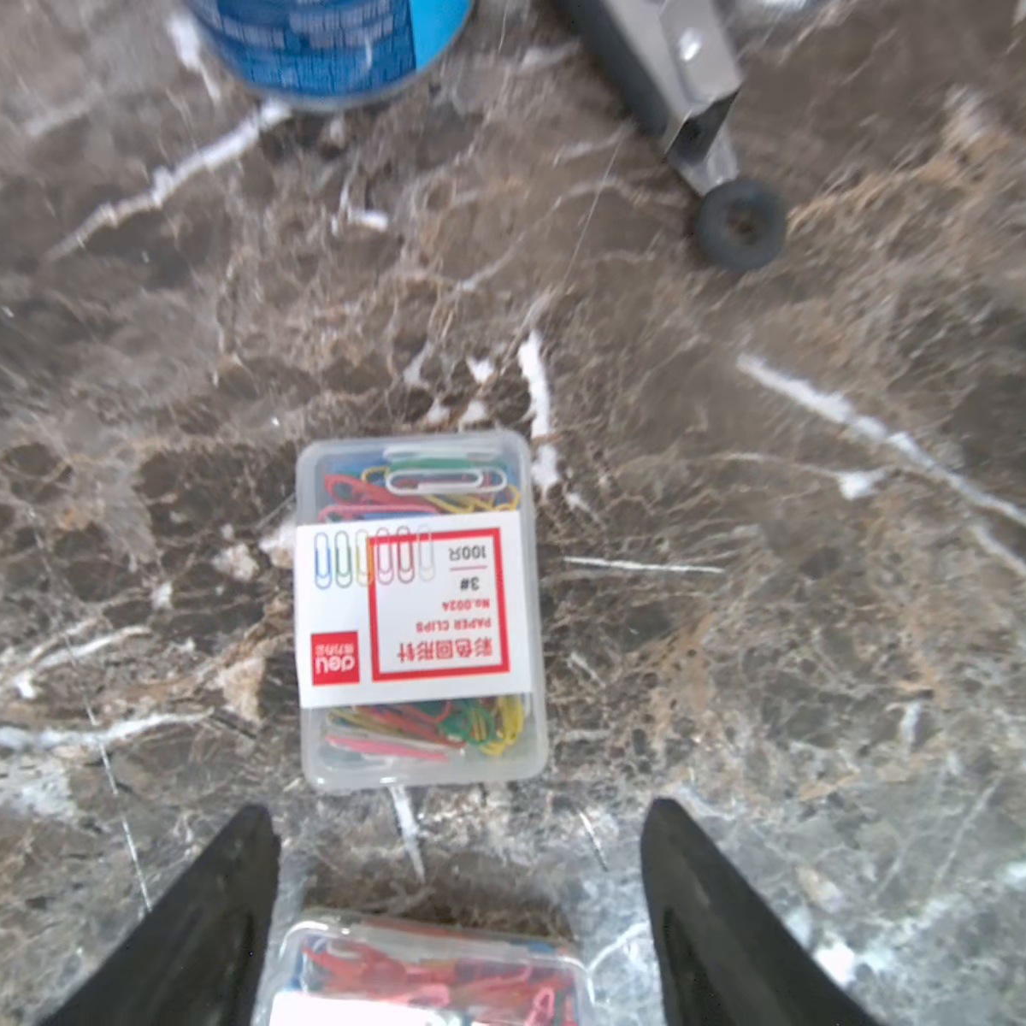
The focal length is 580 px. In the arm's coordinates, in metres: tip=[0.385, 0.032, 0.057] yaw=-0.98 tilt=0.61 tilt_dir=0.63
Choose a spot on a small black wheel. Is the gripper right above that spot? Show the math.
Small black wheel: pixel (744, 211)
Where the gripper would land: (466, 788)
Offset right in the image: about 0.070 m
Offset up in the image: about 0.130 m
Image right, in the arm's axes = (cos(yaw), sin(yaw)) = (cos(-0.98), sin(-0.98)) = (0.557, -0.830)
Image up, in the arm's axes = (-sin(yaw), cos(yaw)) = (0.830, 0.557)
Move = offset right * image right + offset up * image up = 0.070 * (0.557, -0.830) + 0.130 * (0.830, 0.557) = (0.147, 0.014) m
Target = tip + move = (0.385, 0.032) + (0.147, 0.014) = (0.532, 0.046) m
Length of the move = sqrt(0.147^2 + 0.014^2) = 0.148 m
Lined up (within 0.02 m)? 0.148 >= 0.02, so no
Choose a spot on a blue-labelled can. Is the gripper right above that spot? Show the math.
Blue-labelled can: pixel (327, 55)
Where the gripper would land: (466, 788)
Offset right in the image: about -0.035 m
Offset up in the image: about 0.161 m
Image right, in the arm's axes = (cos(yaw), sin(yaw)) = (cos(-0.98), sin(-0.98)) = (0.557, -0.830)
Image up, in the arm's axes = (-sin(yaw), cos(yaw)) = (0.830, 0.557)
Move = offset right * image right + offset up * image up = -0.035 * (0.557, -0.830) + 0.161 * (0.830, 0.557) = (0.114, 0.119) m
Target = tip + move = (0.385, 0.032) + (0.114, 0.119) = (0.499, 0.151) m
Length of the move = sqrt(0.114^2 + 0.119^2) = 0.165 m
Lined up (within 0.02 m)? 0.165 >= 0.02, so no
